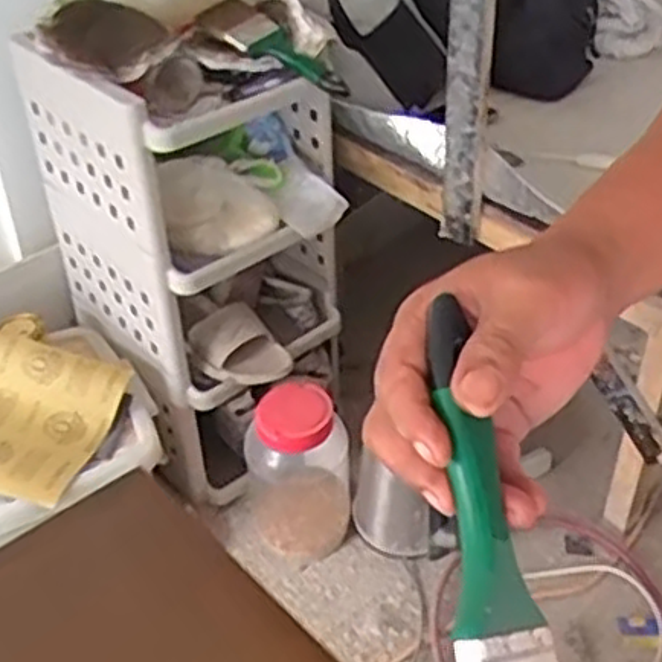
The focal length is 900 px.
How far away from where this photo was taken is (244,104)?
1.11 metres

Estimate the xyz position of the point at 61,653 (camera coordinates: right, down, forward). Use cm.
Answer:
(-16.0, 19.1, 54.7)

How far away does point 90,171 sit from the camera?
1.17m

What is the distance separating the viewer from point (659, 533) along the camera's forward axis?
55.95 inches

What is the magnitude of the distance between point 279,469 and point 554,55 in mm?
824

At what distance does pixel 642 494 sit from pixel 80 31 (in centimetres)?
103.9

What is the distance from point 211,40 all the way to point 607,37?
871mm

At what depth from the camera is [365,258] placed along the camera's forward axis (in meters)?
2.04

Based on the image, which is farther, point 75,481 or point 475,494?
point 75,481

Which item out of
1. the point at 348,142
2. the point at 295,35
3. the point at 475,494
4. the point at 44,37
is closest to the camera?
the point at 475,494

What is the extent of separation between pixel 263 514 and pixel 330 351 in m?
0.28

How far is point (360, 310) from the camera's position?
2.06m

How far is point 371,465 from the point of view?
133.7 centimetres

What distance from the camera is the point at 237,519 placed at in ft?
4.83

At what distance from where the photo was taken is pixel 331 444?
4.173ft

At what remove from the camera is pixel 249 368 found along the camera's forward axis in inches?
52.16

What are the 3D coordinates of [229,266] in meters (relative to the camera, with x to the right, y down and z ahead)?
(-0.138, -0.088, 1.228)

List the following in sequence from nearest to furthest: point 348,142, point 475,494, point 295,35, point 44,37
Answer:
point 475,494
point 44,37
point 295,35
point 348,142

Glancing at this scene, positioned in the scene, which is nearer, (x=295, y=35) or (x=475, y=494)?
(x=475, y=494)

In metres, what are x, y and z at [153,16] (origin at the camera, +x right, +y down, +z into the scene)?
(-0.229, -0.405, 1.155)

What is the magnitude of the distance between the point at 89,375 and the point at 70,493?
177 millimetres

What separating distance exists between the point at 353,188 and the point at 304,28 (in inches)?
11.69

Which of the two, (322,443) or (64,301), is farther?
(64,301)
